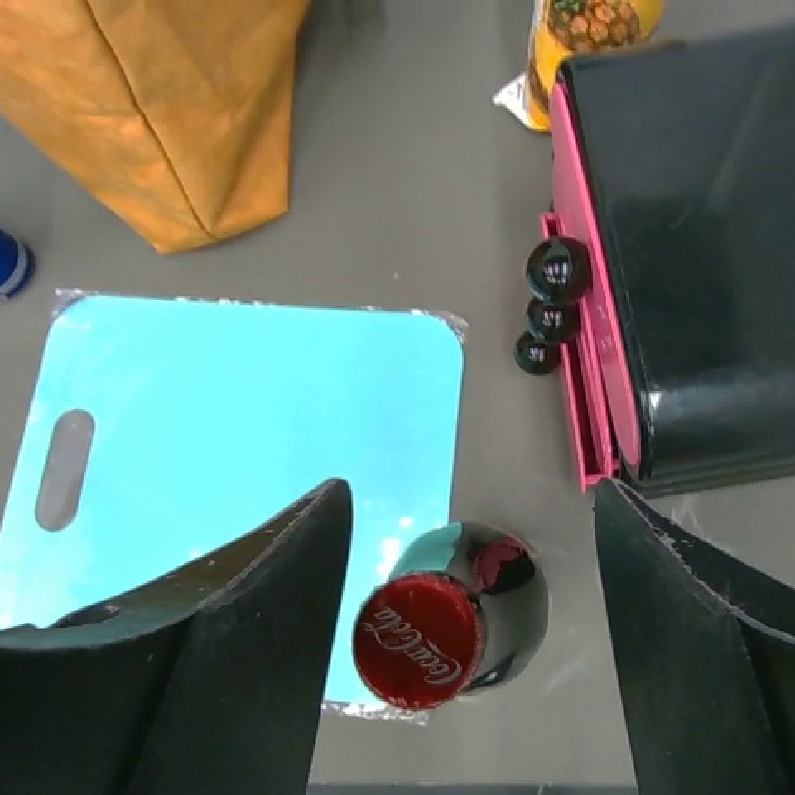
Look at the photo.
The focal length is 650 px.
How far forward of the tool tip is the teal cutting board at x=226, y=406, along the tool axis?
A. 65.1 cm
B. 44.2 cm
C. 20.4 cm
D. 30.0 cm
C
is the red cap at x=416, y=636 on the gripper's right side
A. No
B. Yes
A
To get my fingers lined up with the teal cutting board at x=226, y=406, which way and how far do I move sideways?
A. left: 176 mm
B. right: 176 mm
A
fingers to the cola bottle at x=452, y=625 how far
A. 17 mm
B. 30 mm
B
